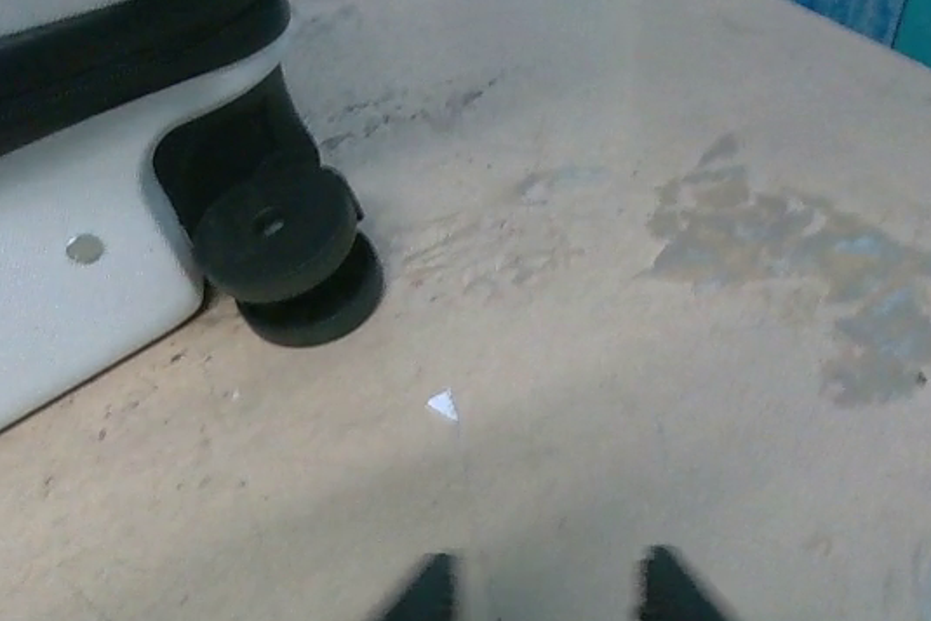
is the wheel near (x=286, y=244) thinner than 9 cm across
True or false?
True.
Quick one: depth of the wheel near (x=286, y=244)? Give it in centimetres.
~23.4 cm.
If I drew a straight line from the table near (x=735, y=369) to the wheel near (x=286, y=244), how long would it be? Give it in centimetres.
~16.5 cm.
